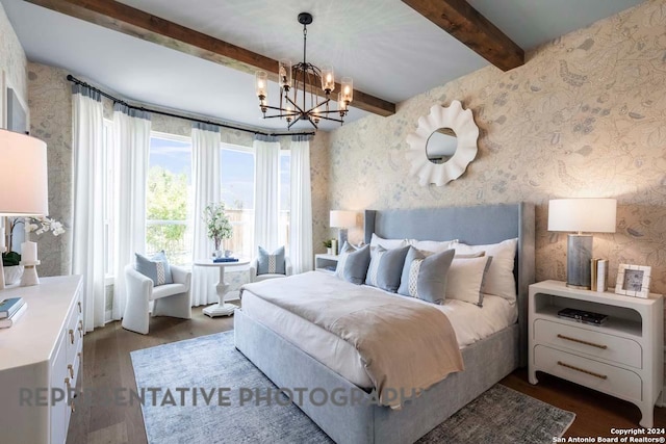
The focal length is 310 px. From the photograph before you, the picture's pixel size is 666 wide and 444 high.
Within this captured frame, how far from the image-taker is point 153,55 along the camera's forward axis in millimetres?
2910

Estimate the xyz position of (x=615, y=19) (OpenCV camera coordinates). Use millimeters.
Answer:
(2103, -1510, 2316)

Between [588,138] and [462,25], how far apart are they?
1.35 meters

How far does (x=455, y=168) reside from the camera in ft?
10.9

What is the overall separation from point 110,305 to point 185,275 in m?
0.98

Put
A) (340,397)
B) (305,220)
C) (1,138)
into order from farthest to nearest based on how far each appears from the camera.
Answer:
1. (305,220)
2. (340,397)
3. (1,138)

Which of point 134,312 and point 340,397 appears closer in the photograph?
point 340,397

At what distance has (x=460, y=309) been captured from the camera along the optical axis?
2.25 metres

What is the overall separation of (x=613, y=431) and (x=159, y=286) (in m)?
4.23

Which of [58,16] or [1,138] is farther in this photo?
[58,16]

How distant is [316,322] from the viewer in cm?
196

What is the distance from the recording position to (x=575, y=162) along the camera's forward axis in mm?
2531

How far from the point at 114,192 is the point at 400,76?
143 inches

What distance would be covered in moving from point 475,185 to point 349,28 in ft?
6.30

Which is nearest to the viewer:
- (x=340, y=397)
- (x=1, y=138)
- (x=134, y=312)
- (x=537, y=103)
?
(x=1, y=138)

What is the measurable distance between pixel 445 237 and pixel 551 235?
0.91 metres

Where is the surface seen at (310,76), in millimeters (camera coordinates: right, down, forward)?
(-232, -1508, 3223)

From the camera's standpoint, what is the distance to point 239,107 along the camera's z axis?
13.8 feet

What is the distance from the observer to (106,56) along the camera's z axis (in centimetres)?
294

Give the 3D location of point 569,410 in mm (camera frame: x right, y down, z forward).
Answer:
(1566, 1246, 2059)

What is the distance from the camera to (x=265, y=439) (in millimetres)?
1794

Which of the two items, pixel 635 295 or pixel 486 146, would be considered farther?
pixel 486 146

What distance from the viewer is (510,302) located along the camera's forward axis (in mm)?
2570
